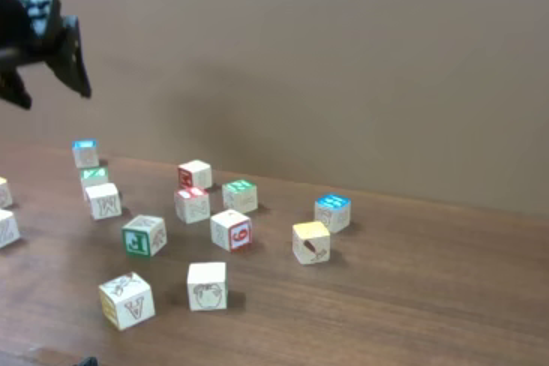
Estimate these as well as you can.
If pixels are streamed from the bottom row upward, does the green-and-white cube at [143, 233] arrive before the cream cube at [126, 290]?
no

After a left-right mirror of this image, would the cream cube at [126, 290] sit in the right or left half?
right

